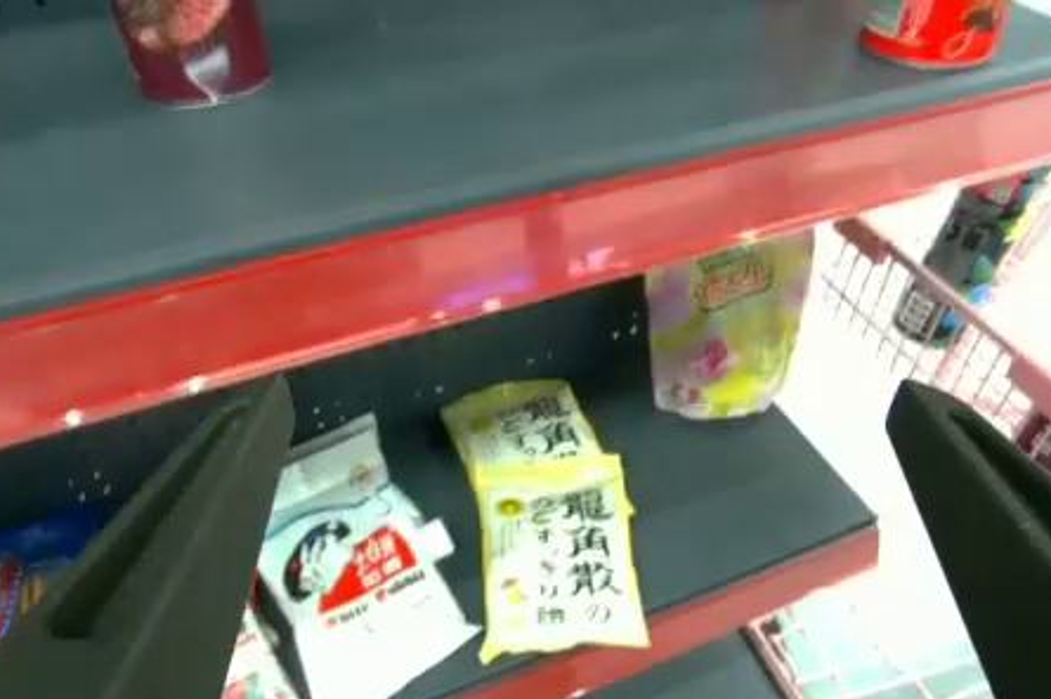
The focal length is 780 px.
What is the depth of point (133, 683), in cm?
7.6
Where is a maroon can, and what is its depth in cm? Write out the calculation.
Position in the image: (194, 38)
Opposite edges: (128, 53), (265, 53)
Size in pixels = 265 - 128 = 137 px
True size ≈ 6.2 cm
Depth = focal length * true size / size in pixels = 780 * 6.2 / 137 = 35.3 cm
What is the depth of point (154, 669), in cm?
8.1
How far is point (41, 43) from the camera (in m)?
0.43
